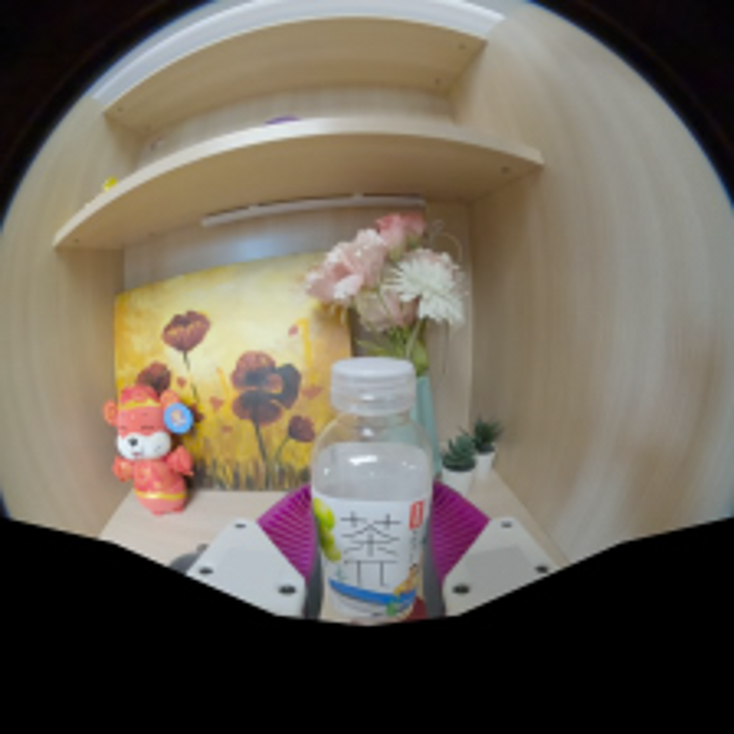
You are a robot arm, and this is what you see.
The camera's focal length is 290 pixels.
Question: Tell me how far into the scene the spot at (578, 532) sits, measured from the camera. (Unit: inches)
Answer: 9.1 inches

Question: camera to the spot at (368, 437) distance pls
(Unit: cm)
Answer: 10.7 centimeters

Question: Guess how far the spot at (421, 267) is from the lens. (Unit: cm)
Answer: 34.4 centimeters

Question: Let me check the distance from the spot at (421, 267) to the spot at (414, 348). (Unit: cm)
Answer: 11.1 centimeters

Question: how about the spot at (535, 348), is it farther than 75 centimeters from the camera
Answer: nope

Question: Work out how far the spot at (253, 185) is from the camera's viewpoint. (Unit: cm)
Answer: 32.4 centimeters

